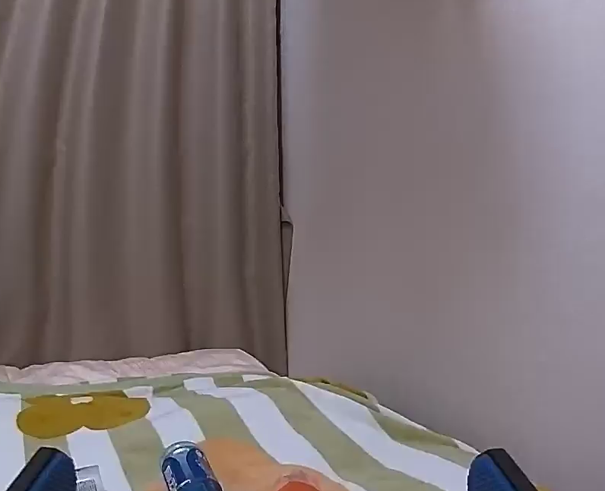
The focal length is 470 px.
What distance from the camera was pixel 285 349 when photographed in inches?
53.98

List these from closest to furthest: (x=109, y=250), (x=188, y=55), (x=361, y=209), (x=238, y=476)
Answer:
(x=238, y=476), (x=361, y=209), (x=109, y=250), (x=188, y=55)

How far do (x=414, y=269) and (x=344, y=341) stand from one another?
11.79 inches

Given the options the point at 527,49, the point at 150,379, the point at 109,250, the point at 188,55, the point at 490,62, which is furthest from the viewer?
the point at 188,55

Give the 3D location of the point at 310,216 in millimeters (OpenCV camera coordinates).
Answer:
(22, -80, 1284)

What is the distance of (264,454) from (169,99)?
3.387 feet

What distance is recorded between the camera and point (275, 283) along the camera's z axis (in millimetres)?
1376

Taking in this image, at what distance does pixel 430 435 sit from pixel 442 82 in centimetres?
67.8

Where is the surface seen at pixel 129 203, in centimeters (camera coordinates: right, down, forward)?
(-47.6, -12.6, 123.1)

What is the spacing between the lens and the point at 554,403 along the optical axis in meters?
0.665

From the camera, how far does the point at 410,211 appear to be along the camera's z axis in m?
0.980

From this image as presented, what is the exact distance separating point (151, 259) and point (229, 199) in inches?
11.26

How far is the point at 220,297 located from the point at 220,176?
1.172ft

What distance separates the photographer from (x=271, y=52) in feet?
4.603

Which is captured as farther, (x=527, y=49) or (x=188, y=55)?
(x=188, y=55)

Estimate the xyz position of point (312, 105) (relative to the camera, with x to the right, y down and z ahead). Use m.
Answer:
(0.030, -0.399, 1.279)

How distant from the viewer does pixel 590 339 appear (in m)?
0.623

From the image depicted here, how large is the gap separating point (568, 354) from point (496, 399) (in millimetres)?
176

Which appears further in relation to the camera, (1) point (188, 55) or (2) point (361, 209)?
(1) point (188, 55)

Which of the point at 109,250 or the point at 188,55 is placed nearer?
the point at 109,250

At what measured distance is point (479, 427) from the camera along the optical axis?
79.4cm

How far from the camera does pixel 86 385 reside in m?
0.883

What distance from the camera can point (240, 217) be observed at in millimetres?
1386
